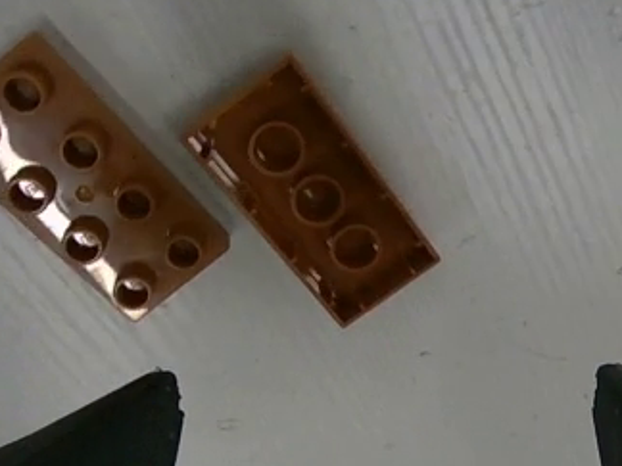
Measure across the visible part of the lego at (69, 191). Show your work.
Physical span ≈ 3.2 cm
Edges: (30, 229), (131, 134)
Span in the image = sqrt((131 - 30)^2 + (229 - 134)^2) = 139 px
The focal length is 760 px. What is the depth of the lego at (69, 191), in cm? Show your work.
Distance from the camera = focal length * physical span / span in the image = 760 * 3.2 / 139 = 17.5 cm
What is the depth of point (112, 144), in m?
0.168
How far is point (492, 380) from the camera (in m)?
0.232
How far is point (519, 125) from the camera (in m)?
0.196
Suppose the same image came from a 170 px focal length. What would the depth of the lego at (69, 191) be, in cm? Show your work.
Distance from the camera = focal length * physical span / span in the image = 170 * 3.2 / 139 = 3.9 cm
